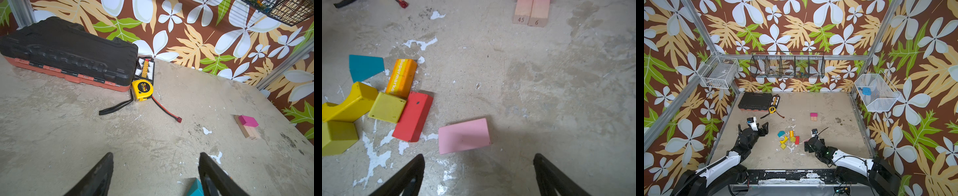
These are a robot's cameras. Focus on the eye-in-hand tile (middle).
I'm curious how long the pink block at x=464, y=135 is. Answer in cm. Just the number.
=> 6.0
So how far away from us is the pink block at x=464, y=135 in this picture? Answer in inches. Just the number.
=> 5.1
